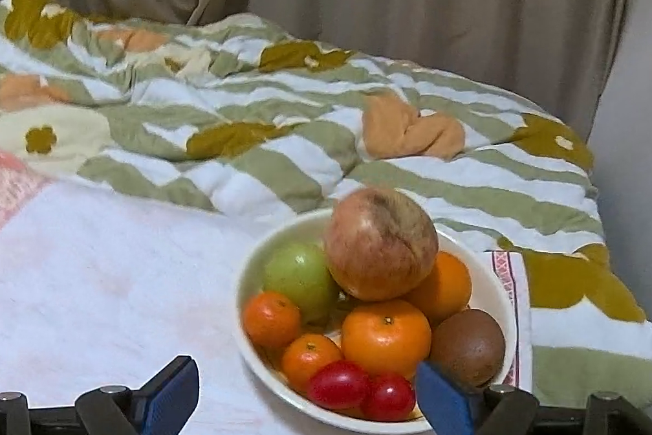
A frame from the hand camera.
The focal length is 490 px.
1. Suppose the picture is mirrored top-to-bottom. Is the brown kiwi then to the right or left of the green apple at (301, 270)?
right
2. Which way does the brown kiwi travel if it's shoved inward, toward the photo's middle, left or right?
left
